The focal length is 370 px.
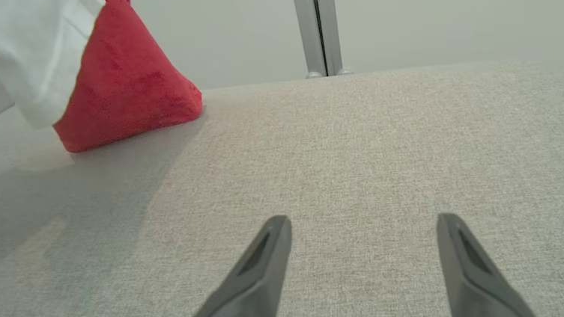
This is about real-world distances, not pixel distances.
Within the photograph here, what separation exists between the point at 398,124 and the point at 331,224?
12.5cm

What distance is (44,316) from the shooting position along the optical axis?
8.83 inches

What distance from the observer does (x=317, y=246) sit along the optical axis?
0.21 metres

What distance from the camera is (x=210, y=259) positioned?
22.7 centimetres

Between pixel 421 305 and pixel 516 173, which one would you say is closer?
pixel 421 305

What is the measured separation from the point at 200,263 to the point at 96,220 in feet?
0.33

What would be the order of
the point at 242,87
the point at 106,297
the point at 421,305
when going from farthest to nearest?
1. the point at 242,87
2. the point at 106,297
3. the point at 421,305

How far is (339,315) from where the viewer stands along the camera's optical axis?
17.8 cm

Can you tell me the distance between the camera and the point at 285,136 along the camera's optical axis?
324 millimetres

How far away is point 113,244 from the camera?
0.26m

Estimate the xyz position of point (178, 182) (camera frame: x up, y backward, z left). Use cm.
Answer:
(-1.9, -29.8, 7.7)

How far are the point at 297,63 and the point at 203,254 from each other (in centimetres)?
63.2

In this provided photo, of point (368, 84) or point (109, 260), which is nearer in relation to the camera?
point (109, 260)

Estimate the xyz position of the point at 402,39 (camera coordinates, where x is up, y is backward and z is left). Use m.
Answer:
(0.238, -0.730, -0.241)

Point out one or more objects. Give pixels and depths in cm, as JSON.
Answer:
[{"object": "metal post", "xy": [313, 3], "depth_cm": 73.7}, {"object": "garment", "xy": [117, 84], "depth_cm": 33.2}]

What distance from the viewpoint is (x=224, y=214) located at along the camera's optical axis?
0.26 metres

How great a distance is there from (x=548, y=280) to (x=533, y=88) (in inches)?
8.96

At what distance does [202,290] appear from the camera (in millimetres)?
210
